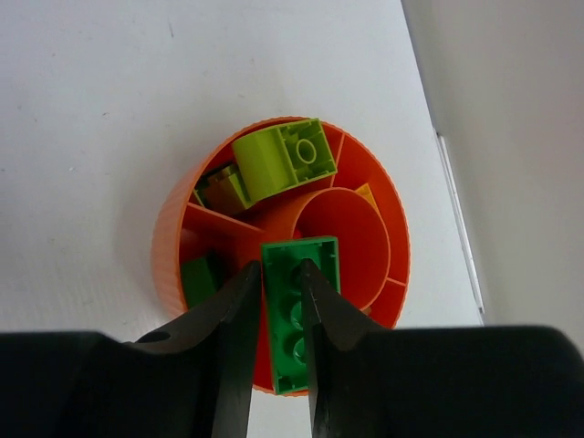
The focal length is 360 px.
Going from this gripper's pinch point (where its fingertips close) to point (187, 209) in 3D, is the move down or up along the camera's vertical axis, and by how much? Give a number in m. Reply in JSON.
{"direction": "up", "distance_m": 0.025}

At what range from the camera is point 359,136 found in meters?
0.35

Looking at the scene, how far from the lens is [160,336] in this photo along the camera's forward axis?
75 mm

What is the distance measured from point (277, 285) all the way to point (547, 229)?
0.37 meters

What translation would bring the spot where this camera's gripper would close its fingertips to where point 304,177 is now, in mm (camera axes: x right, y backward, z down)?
(11, -35, -42)

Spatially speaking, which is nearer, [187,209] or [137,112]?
[187,209]

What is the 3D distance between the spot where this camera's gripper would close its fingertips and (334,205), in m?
0.06

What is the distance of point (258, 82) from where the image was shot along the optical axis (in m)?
0.29

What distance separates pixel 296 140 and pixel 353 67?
210mm

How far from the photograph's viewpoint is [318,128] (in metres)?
0.20

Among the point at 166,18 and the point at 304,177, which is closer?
the point at 304,177

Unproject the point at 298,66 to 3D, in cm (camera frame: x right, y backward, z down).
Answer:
(0.4, -31.8, -13.8)

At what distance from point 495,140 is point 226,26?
31.2cm

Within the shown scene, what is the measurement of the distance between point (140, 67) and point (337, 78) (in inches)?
7.01

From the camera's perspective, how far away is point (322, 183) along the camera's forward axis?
7.70 inches

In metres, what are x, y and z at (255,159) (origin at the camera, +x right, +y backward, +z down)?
(-0.019, -0.175, -0.030)

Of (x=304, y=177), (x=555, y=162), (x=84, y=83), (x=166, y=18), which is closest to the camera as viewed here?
(x=304, y=177)

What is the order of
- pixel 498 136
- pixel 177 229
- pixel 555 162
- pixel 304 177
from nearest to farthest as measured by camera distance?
1. pixel 177 229
2. pixel 304 177
3. pixel 555 162
4. pixel 498 136

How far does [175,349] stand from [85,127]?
0.699 feet

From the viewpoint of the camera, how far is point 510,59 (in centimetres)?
36.8

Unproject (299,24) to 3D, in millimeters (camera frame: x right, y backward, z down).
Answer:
(5, -323, -178)

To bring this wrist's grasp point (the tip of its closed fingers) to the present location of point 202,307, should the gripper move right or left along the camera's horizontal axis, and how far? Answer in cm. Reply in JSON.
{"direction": "left", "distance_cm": 1.9}

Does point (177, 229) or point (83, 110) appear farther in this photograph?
point (83, 110)

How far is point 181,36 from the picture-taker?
0.865ft

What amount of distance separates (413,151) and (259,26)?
0.665 feet

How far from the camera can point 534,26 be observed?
0.34 metres

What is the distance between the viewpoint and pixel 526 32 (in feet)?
1.15
